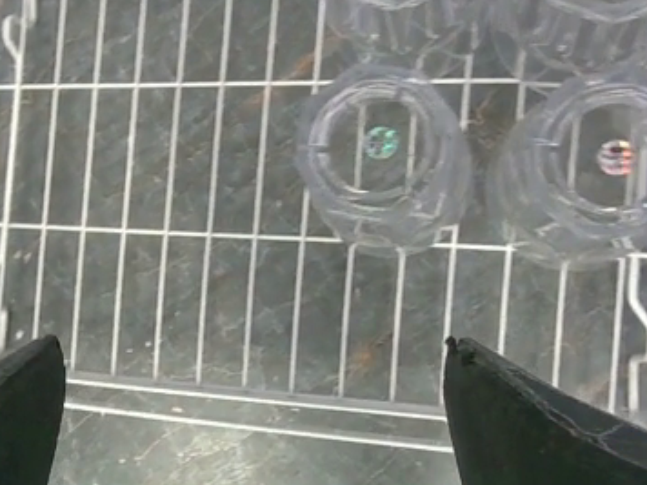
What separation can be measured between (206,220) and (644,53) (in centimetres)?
25.3

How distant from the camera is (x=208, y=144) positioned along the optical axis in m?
0.443

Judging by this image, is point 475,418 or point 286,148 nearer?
point 475,418

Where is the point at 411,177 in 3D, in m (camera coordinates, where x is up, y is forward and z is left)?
(0.026, 0.291, -0.035)

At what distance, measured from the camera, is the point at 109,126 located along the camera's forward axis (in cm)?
45.5

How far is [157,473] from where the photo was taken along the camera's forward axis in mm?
436

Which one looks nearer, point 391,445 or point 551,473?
point 551,473

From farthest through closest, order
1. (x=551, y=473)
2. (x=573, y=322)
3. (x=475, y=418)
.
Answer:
(x=573, y=322) → (x=475, y=418) → (x=551, y=473)

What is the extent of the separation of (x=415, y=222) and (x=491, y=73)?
0.504 ft

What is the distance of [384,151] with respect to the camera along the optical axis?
0.961 feet

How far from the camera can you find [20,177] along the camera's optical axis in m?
0.465

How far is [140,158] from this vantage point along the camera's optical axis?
1.478 ft

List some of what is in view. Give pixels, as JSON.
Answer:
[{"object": "white wire dish rack", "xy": [151, 84]}]

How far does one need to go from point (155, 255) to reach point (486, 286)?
20.2cm

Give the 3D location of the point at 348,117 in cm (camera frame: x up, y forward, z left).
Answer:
(5.1, 29.5, -1.0)

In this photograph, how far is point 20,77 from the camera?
0.466 meters

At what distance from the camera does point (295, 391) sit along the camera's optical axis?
16.77 inches

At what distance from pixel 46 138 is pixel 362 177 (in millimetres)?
266
